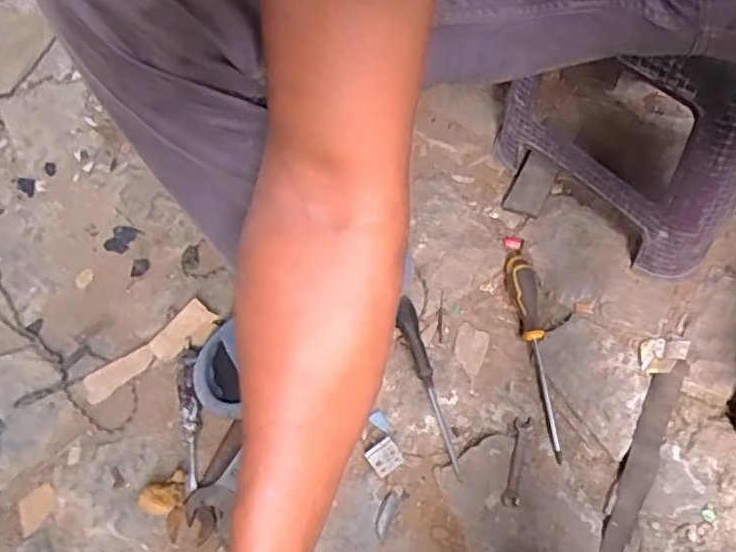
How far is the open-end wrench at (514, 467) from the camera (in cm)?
67.9
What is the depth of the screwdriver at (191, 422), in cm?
70.9
